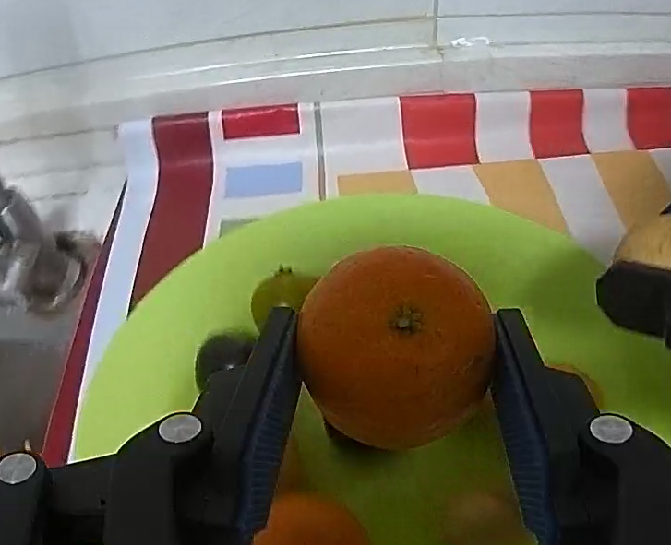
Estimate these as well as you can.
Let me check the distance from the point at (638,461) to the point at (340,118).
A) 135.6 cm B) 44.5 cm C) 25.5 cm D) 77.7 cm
C
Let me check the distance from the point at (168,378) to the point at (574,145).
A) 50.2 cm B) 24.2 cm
B
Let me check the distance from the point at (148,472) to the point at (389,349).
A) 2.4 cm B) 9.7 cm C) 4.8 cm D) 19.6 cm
C
